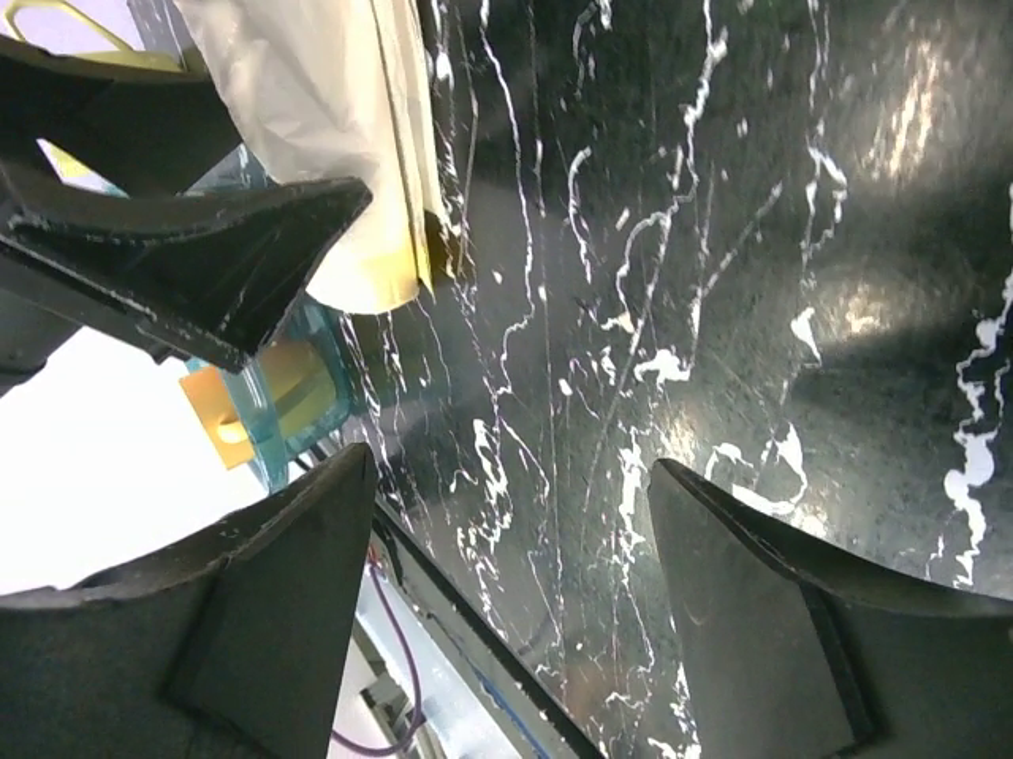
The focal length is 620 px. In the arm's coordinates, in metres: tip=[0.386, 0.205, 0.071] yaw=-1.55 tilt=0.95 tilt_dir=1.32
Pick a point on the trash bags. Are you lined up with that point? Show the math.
Trash bags: at (317, 143)
Spot straight below the gripper: (675, 376)
Offset right in the picture: about -0.153 m
Offset up in the picture: about 0.038 m
Picture right, in the arm's axes = (cos(yaw), sin(yaw)) = (cos(-1.55), sin(-1.55)) = (0.021, -1.000)
Picture up, in the arm's axes = (-sin(yaw), cos(yaw)) = (1.000, 0.021)
Move = offset right * picture right + offset up * picture up = -0.153 * (0.021, -1.000) + 0.038 * (1.000, 0.021) = (0.035, 0.154) m
Goal = tip + move = (0.386, 0.205) + (0.035, 0.154) = (0.421, 0.359) m
Distance to move = sqrt(0.035^2 + 0.154^2) = 0.158 m
Lined up (within 0.02 m)? 0.158 >= 0.02, so no
